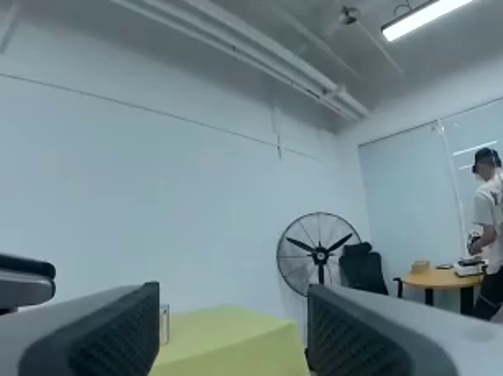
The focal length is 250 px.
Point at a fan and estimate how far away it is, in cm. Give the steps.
Pixel: (308, 245)
Endpoints: (295, 292), (331, 214)
Span in the image = √((331 - 295)² + (292 - 214)²) = 86 px
Physical span ≈ 81.1 cm
Depth = focal length · physical span / span in the image = 250 · 81.1 / 86 = 235.8 cm
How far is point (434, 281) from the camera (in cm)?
167.3
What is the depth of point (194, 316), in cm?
145.2
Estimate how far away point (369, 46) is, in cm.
309.1
